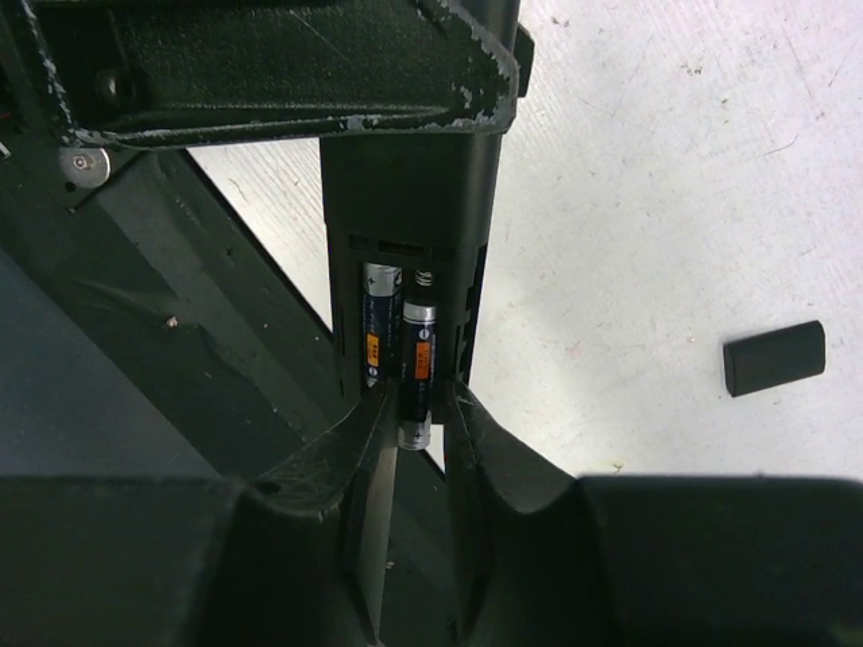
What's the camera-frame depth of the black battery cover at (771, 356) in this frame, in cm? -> 34.5
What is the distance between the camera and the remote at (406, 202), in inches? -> 4.5
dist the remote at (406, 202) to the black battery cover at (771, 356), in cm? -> 32.8
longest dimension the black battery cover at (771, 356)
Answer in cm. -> 6.6
